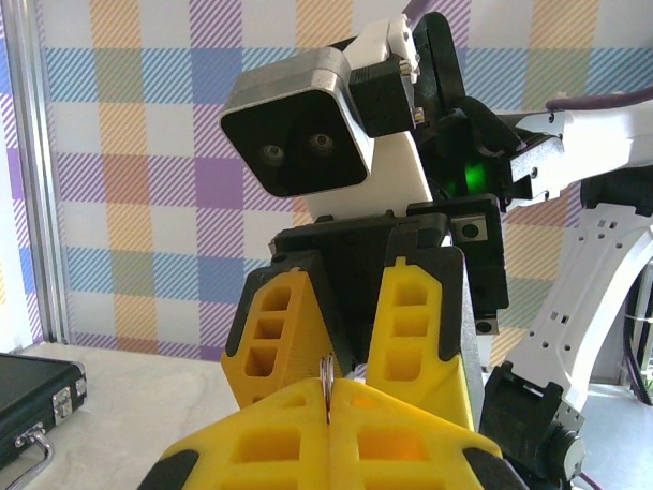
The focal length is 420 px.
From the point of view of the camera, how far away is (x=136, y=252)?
2.553 feet

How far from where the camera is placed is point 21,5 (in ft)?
2.234

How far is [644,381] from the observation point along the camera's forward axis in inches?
24.83

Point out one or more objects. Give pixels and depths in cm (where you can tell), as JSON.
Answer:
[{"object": "keyring", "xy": [328, 389]}, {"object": "black case", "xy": [19, 405], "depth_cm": 46.5}]

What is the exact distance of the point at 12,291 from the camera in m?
0.731

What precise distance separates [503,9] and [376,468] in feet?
2.337

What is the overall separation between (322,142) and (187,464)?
0.336 feet

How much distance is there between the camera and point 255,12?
0.657m

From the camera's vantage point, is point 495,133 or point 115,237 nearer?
point 495,133

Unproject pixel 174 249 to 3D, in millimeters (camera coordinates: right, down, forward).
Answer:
(-278, 8, 766)

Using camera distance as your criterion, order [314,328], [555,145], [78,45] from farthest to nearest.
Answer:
[78,45] → [555,145] → [314,328]

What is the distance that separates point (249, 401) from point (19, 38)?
84.1 centimetres

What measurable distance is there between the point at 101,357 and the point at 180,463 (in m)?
0.756

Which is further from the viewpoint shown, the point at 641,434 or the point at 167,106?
the point at 167,106

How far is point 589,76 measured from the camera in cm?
61.5

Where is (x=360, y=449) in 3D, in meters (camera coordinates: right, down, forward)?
(0.006, 0.034, 0.069)

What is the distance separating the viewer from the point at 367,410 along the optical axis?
7.6cm

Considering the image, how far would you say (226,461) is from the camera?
0.204ft
